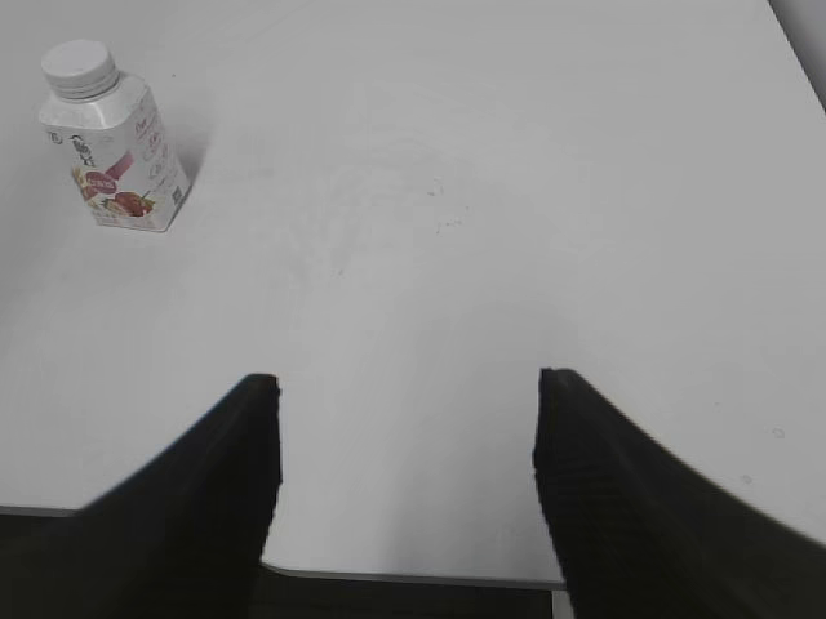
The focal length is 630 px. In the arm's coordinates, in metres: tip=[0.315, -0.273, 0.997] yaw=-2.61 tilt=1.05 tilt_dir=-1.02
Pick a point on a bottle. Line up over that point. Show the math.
Bottle: at (98, 115)
Going straight down, the gripper lands at: (415, 616)
Offset right in the image ≈ -0.186 m
Offset up in the image ≈ 0.261 m
Image right, in the arm's axes = (cos(yaw), sin(yaw)) = (cos(-2.61), sin(-2.61)) = (-0.862, -0.507)
Image up, in the arm's axes = (-sin(yaw), cos(yaw)) = (0.507, -0.862)
Move = offset right · image right + offset up · image up = -0.186 · (-0.862, -0.507) + 0.261 · (0.507, -0.862) = (0.293, -0.131) m
New position = tip + move = (0.315, -0.273) + (0.293, -0.131) = (0.608, -0.404) m
Length of the move = √(0.293² + (-0.131)²) = 0.321 m
Lined up before moving (within 0.02 m)? 0.321 ≥ 0.02, so no
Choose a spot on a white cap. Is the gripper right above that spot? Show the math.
White cap: at (79, 67)
Going straight down, the gripper lands at: (415, 616)
Offset right in the image ≈ -0.191 m
Offset up in the image ≈ 0.275 m
Image right, in the arm's axes = (cos(yaw), sin(yaw)) = (cos(-2.61), sin(-2.61)) = (-0.862, -0.507)
Image up, in the arm's axes = (-sin(yaw), cos(yaw)) = (0.507, -0.862)
Move = offset right · image right + offset up · image up = -0.191 · (-0.862, -0.507) + 0.275 · (0.507, -0.862) = (0.304, -0.140) m
New position = tip + move = (0.315, -0.273) + (0.304, -0.140) = (0.619, -0.413) m
Length of the move = √(0.304² + (-0.140)²) = 0.335 m
Lined up (within 0.02 m)? 0.335 ≥ 0.02, so no
